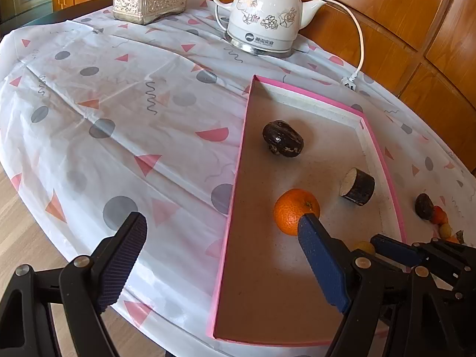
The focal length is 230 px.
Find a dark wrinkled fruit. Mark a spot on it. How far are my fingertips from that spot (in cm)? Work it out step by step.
Where the fingertips would meet: pixel (221, 211), depth ≈ 13.1 cm
Dark wrinkled fruit: pixel (283, 139), depth ≈ 22.0 cm
Forward = object depth - fingertip depth = 22.0 - 13.1 = 8.9 cm
Right of the fingertips ≈ 6.1 cm
Down from the fingertips ≈ -4.7 cm
Distance = √(forward² + right² + down²) = √(8.9² + 6.1² + (-4.7)²) = 11.8 cm
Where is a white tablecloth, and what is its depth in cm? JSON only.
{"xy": [120, 102], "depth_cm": 25.4}
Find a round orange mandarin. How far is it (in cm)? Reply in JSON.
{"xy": [294, 209], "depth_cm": 16.3}
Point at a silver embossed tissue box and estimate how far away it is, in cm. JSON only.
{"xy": [149, 0], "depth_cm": 40.8}
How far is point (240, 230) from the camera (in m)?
0.178
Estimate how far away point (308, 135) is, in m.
0.276
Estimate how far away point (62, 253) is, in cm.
15.9
